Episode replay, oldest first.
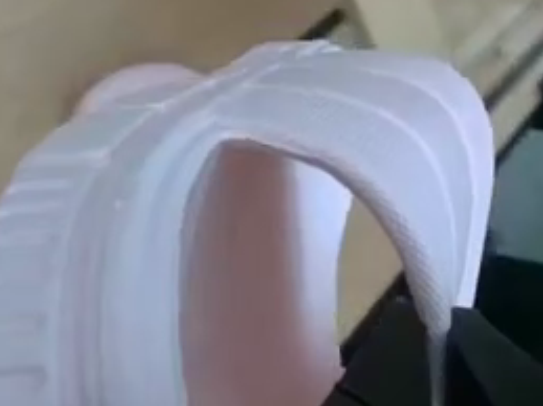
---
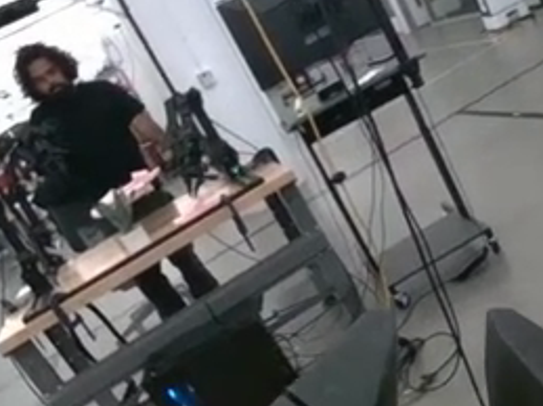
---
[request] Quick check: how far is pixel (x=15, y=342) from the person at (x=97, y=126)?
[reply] Looks like 100.6 cm.
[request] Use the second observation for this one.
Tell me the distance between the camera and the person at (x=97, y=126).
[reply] Close to 312.5 cm.
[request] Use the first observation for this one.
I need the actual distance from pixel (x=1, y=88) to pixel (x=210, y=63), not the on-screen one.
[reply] About 12.6 cm apart.
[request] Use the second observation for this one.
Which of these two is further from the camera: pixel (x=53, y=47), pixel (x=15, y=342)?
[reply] Pixel (x=53, y=47), by depth.
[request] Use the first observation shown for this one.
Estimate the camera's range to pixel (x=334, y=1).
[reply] Roughly 50.4 cm.
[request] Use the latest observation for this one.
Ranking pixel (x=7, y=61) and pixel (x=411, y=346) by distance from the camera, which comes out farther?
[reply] Looks like pixel (x=7, y=61).
